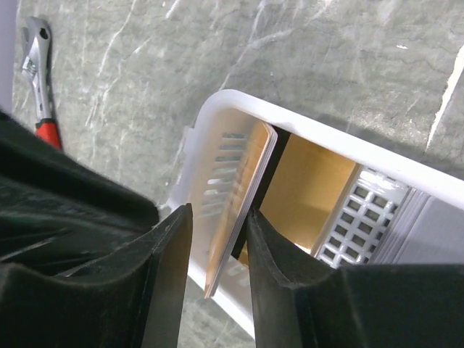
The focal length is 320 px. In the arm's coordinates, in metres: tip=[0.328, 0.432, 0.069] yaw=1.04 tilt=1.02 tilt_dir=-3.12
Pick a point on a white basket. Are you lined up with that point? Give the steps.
White basket: at (231, 110)
Spot straight below the gripper: (236, 208)
Offset right in the picture ≈ -0.005 m
Offset up in the picture ≈ 0.049 m
Picture right, in the arm's axes = (cos(yaw), sin(yaw)) = (cos(1.04), sin(1.04)) = (0.506, 0.862)
Picture up, in the arm's axes = (-sin(yaw), cos(yaw)) = (-0.862, 0.506)
Move = offset right × picture right + offset up × picture up = -0.005 × (0.506, 0.862) + 0.049 × (-0.862, 0.506) = (-0.045, 0.020) m
Goal = tip + move = (0.328, 0.432) + (-0.045, 0.020) = (0.283, 0.452) m
Distance to move = √((-0.045)² + 0.020²) = 0.049 m
Lined up (within 0.02 m)? 0.049 ≥ 0.02, so no
